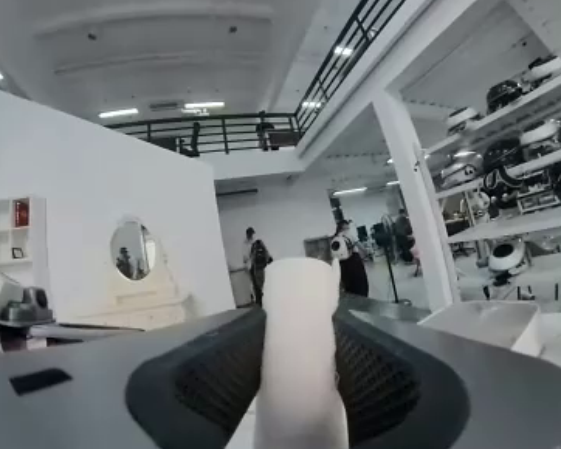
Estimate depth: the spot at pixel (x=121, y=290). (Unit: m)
2.09 m
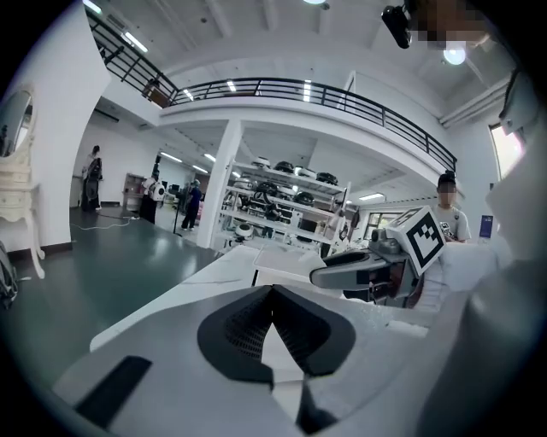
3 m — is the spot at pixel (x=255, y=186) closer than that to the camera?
Yes
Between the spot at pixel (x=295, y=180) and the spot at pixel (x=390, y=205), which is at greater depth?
The spot at pixel (x=390, y=205)
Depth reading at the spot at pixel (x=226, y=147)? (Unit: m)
1.96 m
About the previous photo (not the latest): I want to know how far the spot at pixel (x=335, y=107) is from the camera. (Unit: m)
2.86 m
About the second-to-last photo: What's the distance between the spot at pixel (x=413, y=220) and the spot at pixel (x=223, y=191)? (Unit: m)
4.11 m
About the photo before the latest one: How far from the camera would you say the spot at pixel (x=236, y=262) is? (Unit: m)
5.08 m
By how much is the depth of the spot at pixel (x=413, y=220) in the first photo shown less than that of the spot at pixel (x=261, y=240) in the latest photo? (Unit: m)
0.45 m
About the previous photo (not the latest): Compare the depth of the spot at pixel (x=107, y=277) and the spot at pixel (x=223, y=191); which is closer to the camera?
The spot at pixel (x=107, y=277)
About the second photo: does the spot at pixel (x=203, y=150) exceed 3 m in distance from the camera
Yes
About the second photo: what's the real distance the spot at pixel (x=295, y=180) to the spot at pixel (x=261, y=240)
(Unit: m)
1.32 m
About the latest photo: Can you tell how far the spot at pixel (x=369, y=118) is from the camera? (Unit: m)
1.77 m
